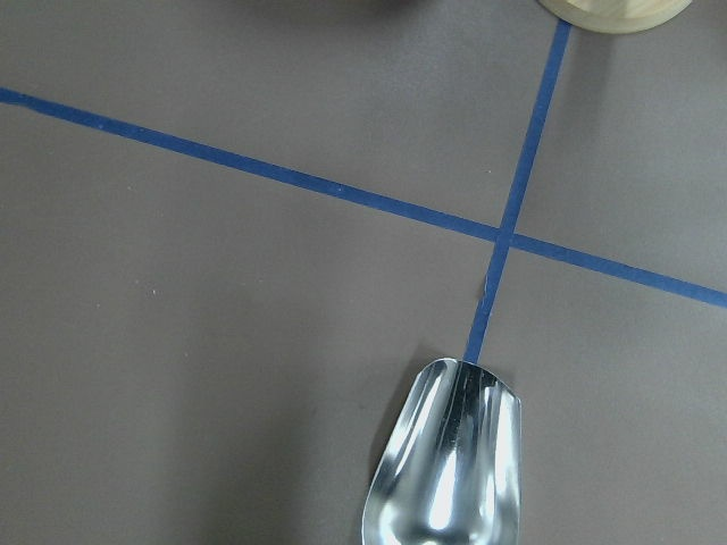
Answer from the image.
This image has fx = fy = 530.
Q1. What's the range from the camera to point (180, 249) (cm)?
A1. Around 35.5cm.

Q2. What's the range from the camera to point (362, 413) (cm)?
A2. Around 35.5cm.

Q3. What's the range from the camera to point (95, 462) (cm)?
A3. Around 34.9cm.

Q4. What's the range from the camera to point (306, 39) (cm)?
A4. Around 36.2cm.

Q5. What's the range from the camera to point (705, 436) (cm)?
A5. Around 35.9cm.

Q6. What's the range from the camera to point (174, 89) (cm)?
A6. Around 35.9cm.

